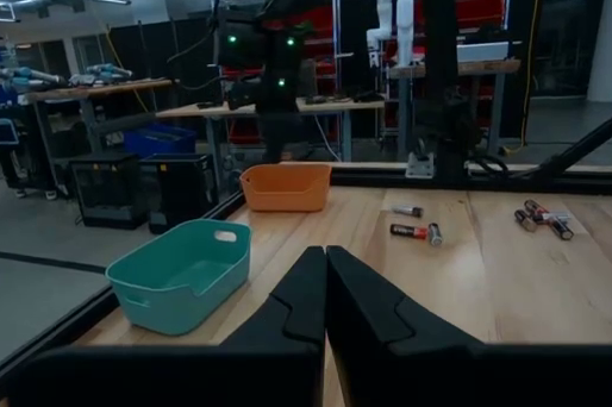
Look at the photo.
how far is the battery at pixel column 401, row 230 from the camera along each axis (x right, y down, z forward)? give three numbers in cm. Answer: (16.1, 4.8, 54.1)
